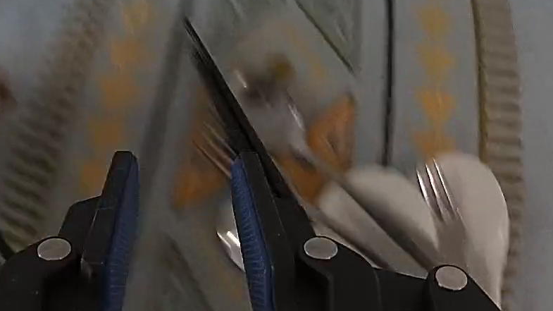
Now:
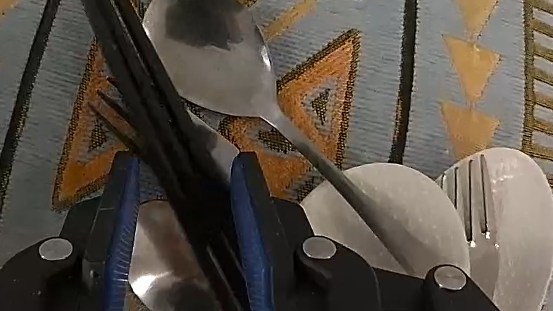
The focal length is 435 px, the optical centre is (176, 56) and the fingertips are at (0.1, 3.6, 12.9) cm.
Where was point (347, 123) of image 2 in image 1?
[351, 151]
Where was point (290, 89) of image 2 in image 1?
[313, 131]
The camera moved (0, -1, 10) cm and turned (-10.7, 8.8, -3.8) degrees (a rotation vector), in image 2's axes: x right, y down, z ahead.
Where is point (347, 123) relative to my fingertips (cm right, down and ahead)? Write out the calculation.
In image 1: (351, 151)
Lens distortion: too large to triangulate
Depth by eye ≈ 13.9 cm
Right of the camera ≈ 5.8 cm
Down from the camera ≈ 2.3 cm
From the fingertips = (right, down, depth) - fingertips = (5.8, 2.3, 13.9) - (0.1, 3.6, 12.9) = (5.7, -1.3, 1.0) cm
Is that point where the fingertips would close? no
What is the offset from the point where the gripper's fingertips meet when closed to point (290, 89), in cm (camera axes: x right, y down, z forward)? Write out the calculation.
In image 1: (313, 131)
Lens distortion: too large to triangulate
Depth by eye ≈ 14.4 cm
Right of the camera = (x - centre x) · depth / focal length = (290 - 176) · 14.4 / 435 = 3.8 cm
Down from the camera = (y - centre y) · depth / focal length = (89 - 56) · 14.4 / 435 = 1.1 cm
From the fingertips = (right, down, depth) - fingertips = (3.8, 1.1, 14.4) - (0.1, 3.6, 12.9) = (3.7, -2.5, 1.5) cm
Is that point where the fingertips would close? no
